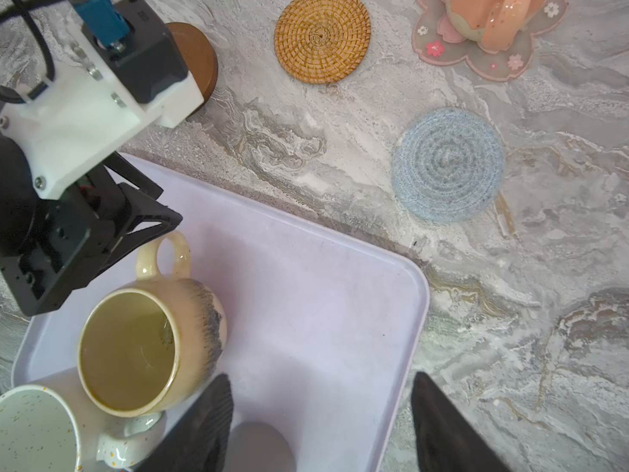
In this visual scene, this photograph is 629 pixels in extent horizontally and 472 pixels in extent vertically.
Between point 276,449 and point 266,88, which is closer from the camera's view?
point 276,449

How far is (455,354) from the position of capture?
27.0 centimetres

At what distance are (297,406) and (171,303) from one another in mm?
152

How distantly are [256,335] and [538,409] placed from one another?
262 mm

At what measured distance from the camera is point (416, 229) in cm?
28.5

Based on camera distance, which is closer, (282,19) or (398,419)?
(398,419)

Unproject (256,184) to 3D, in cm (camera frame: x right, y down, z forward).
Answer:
(-6.2, -5.2, 31.2)

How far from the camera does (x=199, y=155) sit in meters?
0.325

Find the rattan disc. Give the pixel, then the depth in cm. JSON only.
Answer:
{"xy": [322, 35], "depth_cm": 31.3}

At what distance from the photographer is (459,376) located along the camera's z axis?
0.877 feet

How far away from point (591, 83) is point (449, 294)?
0.237 meters

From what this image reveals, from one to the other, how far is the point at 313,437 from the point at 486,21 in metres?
0.386

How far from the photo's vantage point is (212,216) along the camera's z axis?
12.29 inches

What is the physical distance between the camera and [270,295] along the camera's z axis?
0.296 meters

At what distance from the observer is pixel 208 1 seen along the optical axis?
13.51 inches

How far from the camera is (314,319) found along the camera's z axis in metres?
0.287

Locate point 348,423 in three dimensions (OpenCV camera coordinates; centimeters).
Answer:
(3.2, 16.2, 27.4)

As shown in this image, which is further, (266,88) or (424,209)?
(266,88)
